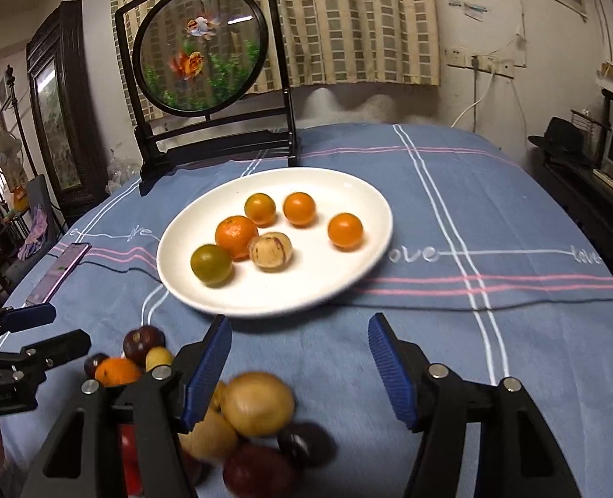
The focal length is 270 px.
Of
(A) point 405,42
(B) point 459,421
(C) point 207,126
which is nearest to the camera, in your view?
(B) point 459,421

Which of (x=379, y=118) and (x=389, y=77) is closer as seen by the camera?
(x=389, y=77)

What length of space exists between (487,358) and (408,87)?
1.076m

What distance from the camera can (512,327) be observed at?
16.2 cm

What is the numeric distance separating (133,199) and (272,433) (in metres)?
0.544

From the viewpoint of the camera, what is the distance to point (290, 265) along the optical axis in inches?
10.20

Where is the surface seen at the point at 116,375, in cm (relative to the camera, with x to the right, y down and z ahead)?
(-13.9, 9.3, 14.5)

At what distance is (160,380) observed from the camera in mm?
67

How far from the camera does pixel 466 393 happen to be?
2.39 inches

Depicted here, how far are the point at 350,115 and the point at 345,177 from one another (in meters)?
0.841

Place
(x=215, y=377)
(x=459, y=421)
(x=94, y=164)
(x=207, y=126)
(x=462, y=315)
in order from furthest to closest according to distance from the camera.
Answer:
(x=94, y=164), (x=207, y=126), (x=462, y=315), (x=215, y=377), (x=459, y=421)

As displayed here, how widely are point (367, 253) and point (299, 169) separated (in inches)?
7.11

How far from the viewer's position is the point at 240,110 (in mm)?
1032

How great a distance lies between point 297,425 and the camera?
0.422ft

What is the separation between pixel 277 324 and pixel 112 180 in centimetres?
151.9

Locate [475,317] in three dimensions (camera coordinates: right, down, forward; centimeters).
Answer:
(13.5, 5.4, 17.9)

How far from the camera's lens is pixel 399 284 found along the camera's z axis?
0.731ft

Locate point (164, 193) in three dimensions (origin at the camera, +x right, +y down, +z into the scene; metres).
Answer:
(-0.266, -0.106, 0.450)

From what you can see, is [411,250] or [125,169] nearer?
[411,250]

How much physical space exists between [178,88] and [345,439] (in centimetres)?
60.6

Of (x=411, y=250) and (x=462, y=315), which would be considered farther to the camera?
(x=411, y=250)

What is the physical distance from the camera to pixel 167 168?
572mm

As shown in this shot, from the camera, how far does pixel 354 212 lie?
30.6 cm
